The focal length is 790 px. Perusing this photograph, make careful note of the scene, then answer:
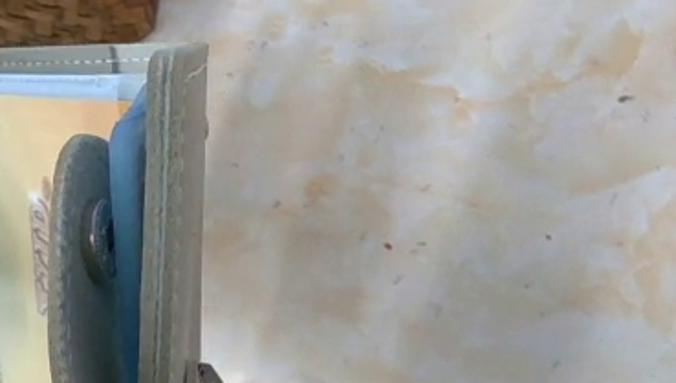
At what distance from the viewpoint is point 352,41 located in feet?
1.10

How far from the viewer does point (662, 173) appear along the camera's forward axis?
0.28 meters

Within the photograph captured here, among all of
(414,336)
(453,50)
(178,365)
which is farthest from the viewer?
(453,50)

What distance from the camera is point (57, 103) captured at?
0.16 m

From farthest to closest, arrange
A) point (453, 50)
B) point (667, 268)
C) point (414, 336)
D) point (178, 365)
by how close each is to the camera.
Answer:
point (453, 50) > point (414, 336) > point (667, 268) > point (178, 365)

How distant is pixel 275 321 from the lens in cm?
31.2

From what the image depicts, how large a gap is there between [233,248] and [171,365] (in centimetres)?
22.9

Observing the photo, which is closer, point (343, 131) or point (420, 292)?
point (420, 292)

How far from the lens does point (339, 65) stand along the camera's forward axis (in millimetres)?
335

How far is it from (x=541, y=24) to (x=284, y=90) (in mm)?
101

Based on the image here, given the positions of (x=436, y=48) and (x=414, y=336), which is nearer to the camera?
(x=414, y=336)

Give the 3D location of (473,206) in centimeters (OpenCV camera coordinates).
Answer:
(4.6, 0.6, 29.6)

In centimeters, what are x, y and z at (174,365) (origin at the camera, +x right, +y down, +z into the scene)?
(-2.2, 2.3, 10.3)

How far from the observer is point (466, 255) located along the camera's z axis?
0.959 ft

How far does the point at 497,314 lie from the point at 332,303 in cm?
6.0

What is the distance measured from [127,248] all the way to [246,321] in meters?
0.21

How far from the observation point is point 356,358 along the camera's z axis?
0.30 meters

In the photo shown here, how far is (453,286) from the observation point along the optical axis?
0.954 feet

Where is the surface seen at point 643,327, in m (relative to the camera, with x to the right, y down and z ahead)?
(0.093, 0.043, 0.265)

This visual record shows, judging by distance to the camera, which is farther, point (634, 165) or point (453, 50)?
point (453, 50)

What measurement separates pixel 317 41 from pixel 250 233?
8.5 cm

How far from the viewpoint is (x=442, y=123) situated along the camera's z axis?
1.017ft

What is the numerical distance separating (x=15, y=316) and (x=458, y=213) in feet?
0.56
